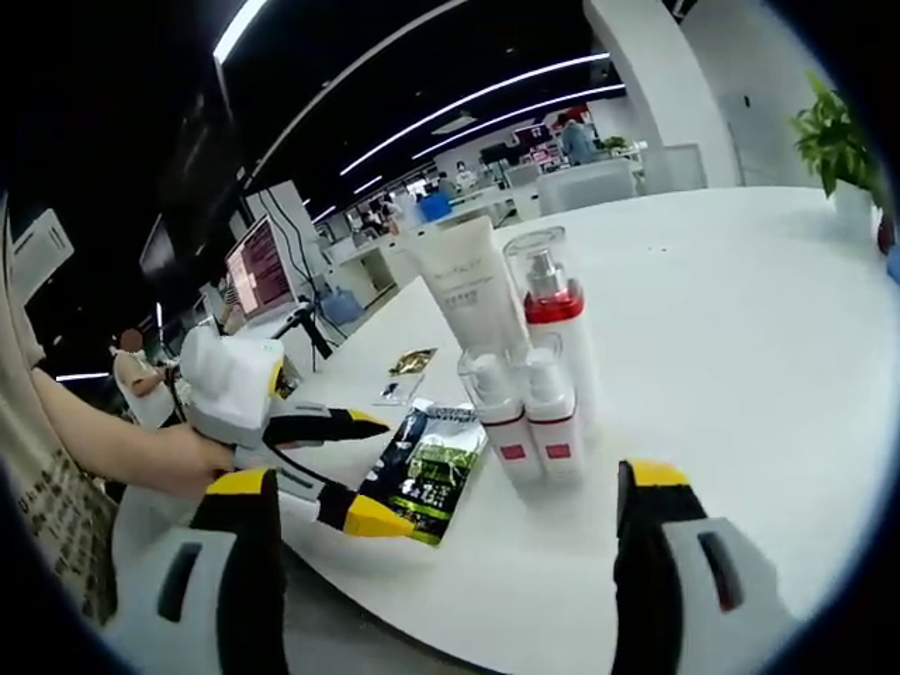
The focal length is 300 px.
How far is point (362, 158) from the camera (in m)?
4.344
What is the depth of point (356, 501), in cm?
16.5
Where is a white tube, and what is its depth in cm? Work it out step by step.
Location: (457, 259)
Edges: (438, 303), (507, 279)
Size in pixels = √((507 - 438)² + (303 - 279)²) = 73 px
True size ≈ 4.9 cm
Depth = focal length · true size / size in pixels = 300 · 4.9 / 73 = 20.1 cm
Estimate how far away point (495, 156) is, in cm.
427.0
